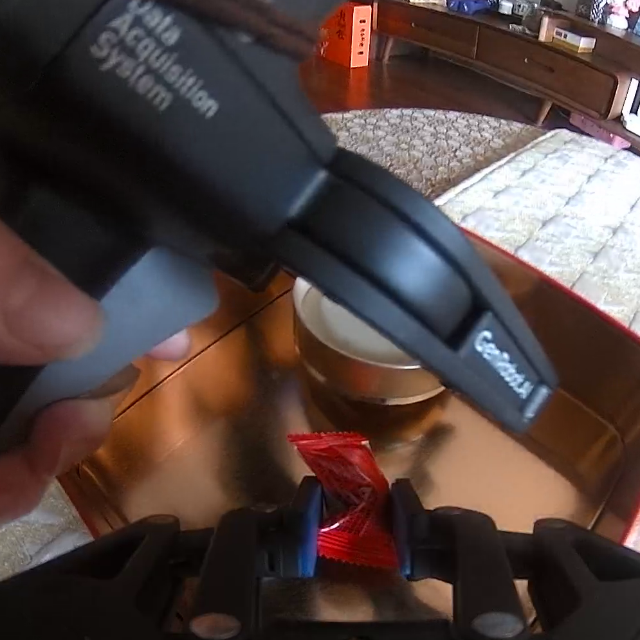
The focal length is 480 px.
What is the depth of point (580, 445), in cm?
19.7
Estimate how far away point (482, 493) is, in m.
0.186
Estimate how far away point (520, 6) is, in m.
1.401
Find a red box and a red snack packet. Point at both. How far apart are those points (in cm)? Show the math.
Red box: at (345, 37), depth: about 172.2 cm
Red snack packet: at (356, 537), depth: about 13.3 cm
Gap across the image: about 153.3 cm
Depth gap = 172.2 - 13.3 = 158.9 cm
Total distance = sqrt(gap across the image^2 + depth gap^2) = sqrt(153.3^2 + 158.9^2) = 220.8 cm
